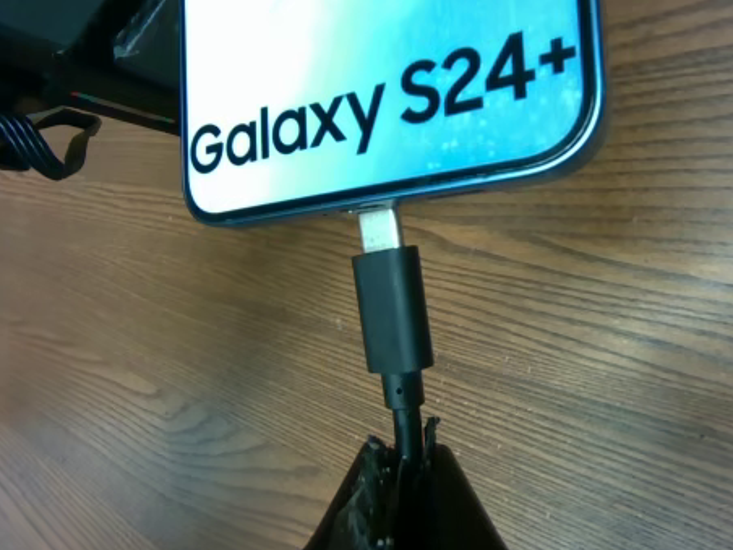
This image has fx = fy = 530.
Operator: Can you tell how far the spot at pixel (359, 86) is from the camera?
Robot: 8.0 centimeters.
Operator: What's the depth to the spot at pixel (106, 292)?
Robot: 51.8 centimeters.
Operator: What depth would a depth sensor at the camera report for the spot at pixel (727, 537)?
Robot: 20.0 centimeters.
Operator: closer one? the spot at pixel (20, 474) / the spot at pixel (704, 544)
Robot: The spot at pixel (704, 544).
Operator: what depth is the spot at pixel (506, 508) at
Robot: 25.9 centimeters.
